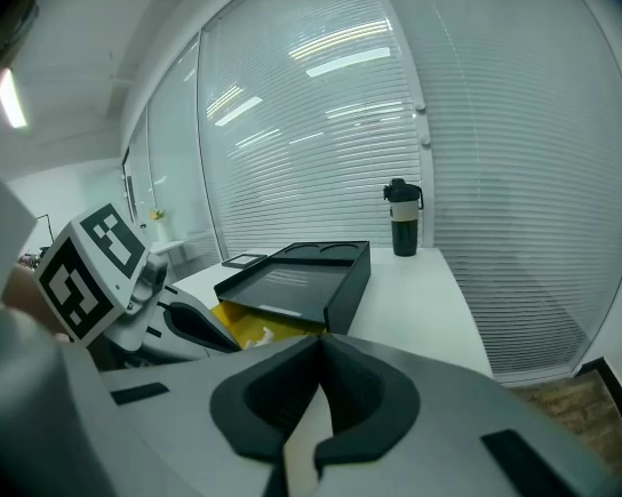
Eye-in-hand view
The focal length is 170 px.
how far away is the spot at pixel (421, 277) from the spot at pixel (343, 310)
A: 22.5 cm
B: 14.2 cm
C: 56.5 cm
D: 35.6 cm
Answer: A: 22.5 cm
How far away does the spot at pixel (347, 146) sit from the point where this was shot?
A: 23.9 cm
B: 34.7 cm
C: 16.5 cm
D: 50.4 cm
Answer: D: 50.4 cm
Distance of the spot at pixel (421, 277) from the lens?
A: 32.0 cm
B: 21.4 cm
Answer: A: 32.0 cm
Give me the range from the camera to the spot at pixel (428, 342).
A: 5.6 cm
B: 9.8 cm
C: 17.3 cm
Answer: C: 17.3 cm
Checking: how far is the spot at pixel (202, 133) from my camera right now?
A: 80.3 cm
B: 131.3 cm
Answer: A: 80.3 cm
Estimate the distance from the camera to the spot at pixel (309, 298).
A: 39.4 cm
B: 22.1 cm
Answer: B: 22.1 cm
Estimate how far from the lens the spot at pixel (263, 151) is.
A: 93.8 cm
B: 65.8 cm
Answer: B: 65.8 cm
